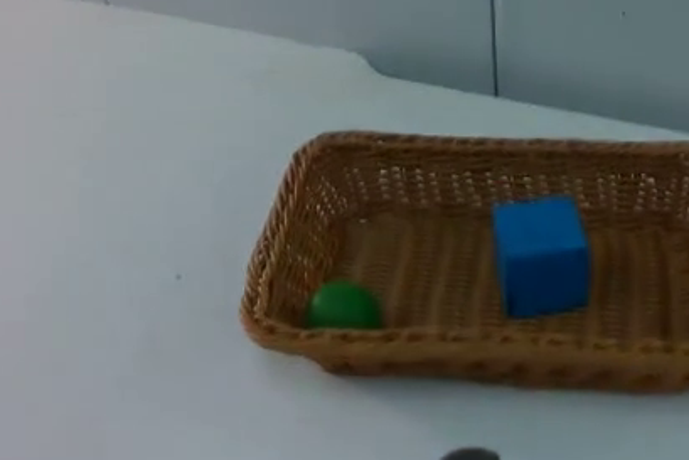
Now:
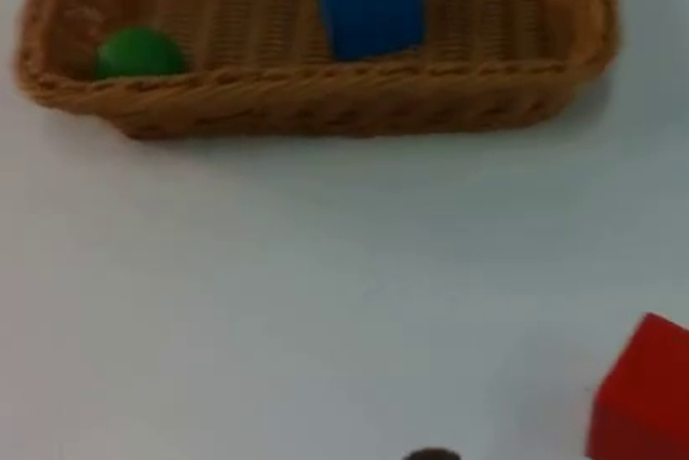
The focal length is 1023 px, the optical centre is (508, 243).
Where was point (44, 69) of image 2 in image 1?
[266, 314]
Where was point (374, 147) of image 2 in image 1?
[535, 400]
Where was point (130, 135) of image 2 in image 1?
[328, 370]
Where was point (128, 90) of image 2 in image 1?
[334, 339]
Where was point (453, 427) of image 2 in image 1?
out of view
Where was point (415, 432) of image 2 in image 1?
out of view
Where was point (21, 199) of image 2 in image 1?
[229, 423]
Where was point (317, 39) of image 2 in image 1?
[492, 294]
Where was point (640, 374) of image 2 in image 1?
out of view
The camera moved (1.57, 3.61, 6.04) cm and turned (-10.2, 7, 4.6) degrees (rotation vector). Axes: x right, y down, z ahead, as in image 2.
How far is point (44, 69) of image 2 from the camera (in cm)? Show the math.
Match in image 1: (266, 314)
Lens distortion: small
Corrected for the turn = (266, 314) rotated by (10.2, -7, -4.6) degrees = (128, 156)
Shift in y = 156 − 69 = 87 px
Pixels from centre = 156 − 243 = -87 px
Depth = (focal length × move down − pixels from centre × move ahead) / shift = (1023 × 3.61 − (-87) × 6.04) / 87 = (3693.03 − (-525.48)) / 87 = 4218.51 / 87 = 48.5 cm
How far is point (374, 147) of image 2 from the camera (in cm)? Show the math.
Match in image 1: (535, 400)
Lens distortion: small
Corrected for the turn = (535, 400) rotated by (10.2, -7, -4.6) degrees = (415, 219)
Shift in y = 219 − 147 = 72 px
Pixels from centre = 219 − 243 = -24 px
Depth = (focal length × move down − pixels from centre × move ahead) / shift = (1023 × 3.61 − (-24) × 6.04) / 72 = (3693.03 − (-144.96)) / 72 = 3837.99 / 72 = 53.3 cm
